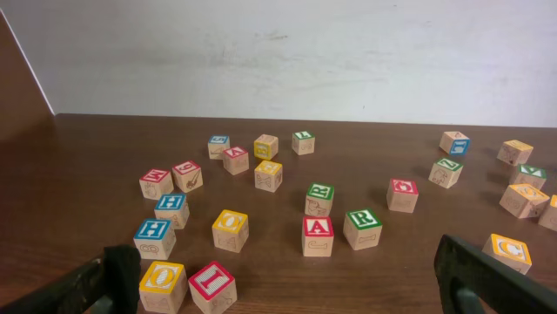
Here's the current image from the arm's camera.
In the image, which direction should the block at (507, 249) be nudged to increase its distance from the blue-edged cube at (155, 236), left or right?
Right
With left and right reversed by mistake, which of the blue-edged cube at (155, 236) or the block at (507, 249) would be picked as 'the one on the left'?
The block
